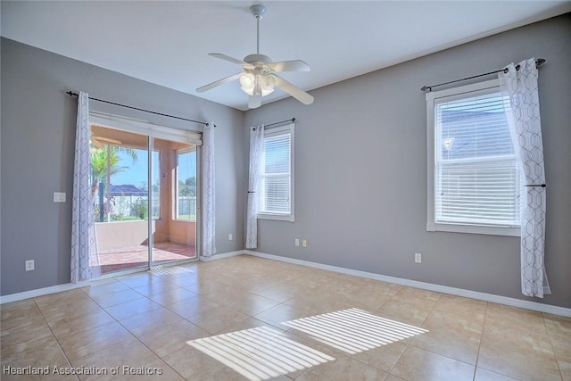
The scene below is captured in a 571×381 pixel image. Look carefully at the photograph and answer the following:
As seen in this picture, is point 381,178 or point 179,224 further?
point 179,224

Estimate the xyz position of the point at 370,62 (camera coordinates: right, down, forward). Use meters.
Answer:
(1.14, -1.72, 3.54)

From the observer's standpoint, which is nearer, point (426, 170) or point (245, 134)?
point (426, 170)

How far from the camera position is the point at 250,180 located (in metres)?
5.22

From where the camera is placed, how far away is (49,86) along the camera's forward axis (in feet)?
10.7

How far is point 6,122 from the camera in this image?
2973 mm

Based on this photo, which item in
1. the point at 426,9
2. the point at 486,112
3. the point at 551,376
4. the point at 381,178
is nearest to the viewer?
the point at 551,376

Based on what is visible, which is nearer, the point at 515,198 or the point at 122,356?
the point at 122,356

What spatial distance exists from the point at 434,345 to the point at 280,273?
7.67 feet

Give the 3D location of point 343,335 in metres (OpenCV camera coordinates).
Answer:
(0.50, 1.25, 2.26)

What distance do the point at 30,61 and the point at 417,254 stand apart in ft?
17.4

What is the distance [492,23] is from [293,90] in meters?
2.20

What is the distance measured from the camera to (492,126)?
2957 mm

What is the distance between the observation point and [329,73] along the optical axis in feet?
12.7

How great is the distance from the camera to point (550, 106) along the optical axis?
2.68m

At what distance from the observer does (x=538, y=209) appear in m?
2.60

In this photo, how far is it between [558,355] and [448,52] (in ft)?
10.5

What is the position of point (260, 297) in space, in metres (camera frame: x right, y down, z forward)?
(-0.29, 1.26, 3.11)

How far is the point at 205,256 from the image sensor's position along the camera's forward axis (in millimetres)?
4824

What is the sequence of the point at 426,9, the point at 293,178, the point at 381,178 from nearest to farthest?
1. the point at 426,9
2. the point at 381,178
3. the point at 293,178

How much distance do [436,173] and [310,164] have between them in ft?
6.24

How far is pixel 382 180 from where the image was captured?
3.71 metres

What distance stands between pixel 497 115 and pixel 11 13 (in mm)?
5121
